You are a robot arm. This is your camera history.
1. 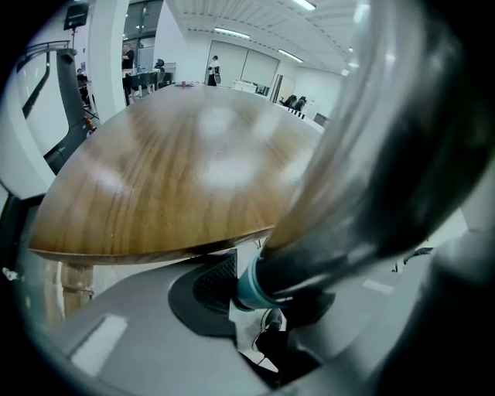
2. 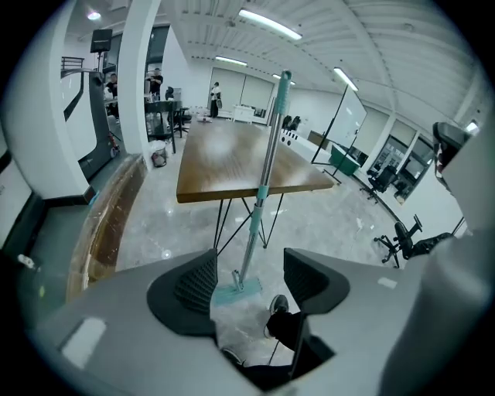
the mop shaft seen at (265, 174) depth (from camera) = 0.27 meters
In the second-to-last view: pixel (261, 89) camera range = 4.98 meters
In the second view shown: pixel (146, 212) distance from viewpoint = 0.87 meters
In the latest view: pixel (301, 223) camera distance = 1.23 meters
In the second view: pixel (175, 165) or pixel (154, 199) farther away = pixel (175, 165)
